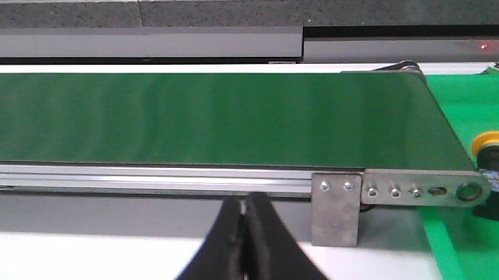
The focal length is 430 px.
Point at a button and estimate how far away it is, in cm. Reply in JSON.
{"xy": [498, 177], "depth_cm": 34.2}
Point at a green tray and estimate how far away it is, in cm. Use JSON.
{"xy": [476, 278], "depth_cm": 29.8}
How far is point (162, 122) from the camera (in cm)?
36.3
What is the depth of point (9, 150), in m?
0.338
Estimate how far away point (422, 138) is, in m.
0.326
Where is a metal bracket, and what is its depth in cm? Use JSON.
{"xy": [336, 208], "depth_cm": 31.1}
